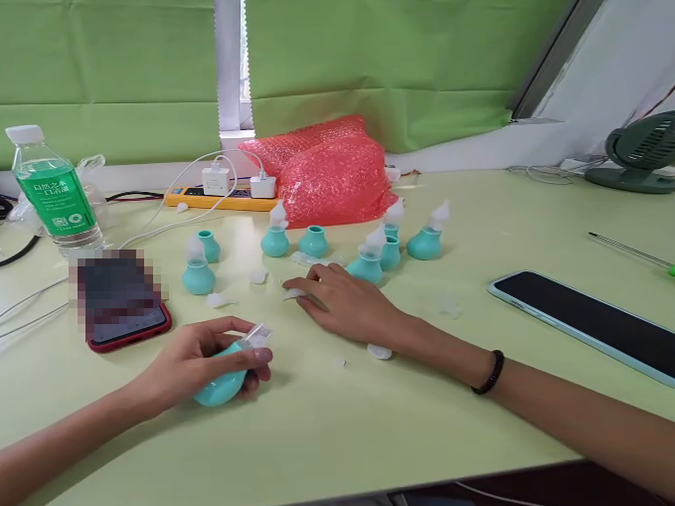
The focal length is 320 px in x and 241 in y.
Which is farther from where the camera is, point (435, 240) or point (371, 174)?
point (371, 174)

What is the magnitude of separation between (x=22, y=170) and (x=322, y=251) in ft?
1.252

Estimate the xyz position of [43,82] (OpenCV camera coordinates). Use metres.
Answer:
(-0.464, -0.367, 0.352)

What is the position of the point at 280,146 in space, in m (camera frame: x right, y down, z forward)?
(-0.093, -0.248, 0.536)

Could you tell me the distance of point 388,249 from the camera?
426mm

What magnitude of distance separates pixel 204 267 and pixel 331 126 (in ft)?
1.458

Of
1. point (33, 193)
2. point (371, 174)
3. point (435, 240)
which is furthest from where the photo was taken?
point (371, 174)

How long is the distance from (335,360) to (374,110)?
57.5 centimetres

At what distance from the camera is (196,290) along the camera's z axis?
0.340 metres

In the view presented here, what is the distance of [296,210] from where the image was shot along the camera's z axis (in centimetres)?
50.0

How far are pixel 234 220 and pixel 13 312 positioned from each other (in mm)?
339

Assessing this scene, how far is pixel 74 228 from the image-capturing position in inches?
12.00

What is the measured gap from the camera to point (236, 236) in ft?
1.528

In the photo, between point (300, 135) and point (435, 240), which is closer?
point (435, 240)

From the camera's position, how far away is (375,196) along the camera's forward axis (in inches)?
22.43

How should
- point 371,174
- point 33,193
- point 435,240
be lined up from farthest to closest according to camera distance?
1. point 371,174
2. point 435,240
3. point 33,193

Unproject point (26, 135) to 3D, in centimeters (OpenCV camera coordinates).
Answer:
(-30.6, -15.4, 22.3)

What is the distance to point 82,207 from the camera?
301mm

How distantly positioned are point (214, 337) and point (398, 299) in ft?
0.724

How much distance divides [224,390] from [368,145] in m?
0.504

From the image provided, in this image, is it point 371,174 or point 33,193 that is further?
point 371,174

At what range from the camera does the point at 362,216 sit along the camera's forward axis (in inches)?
22.20

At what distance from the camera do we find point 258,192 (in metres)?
0.516
